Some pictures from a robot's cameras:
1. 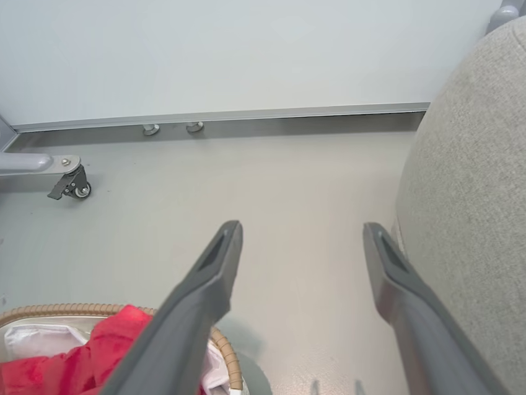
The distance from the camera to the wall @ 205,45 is 50.9 centimetres.
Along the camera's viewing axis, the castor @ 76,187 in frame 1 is 60.3 centimetres out.
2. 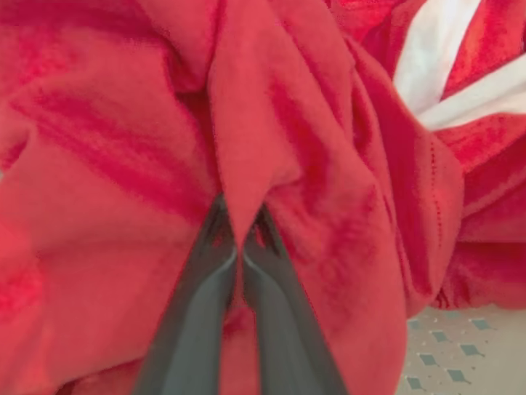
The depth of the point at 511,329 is 15.9 centimetres.
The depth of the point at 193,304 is 6.8 centimetres.
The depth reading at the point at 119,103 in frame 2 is 8.6 centimetres.
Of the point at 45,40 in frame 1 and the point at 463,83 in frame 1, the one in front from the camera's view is the point at 463,83 in frame 1.
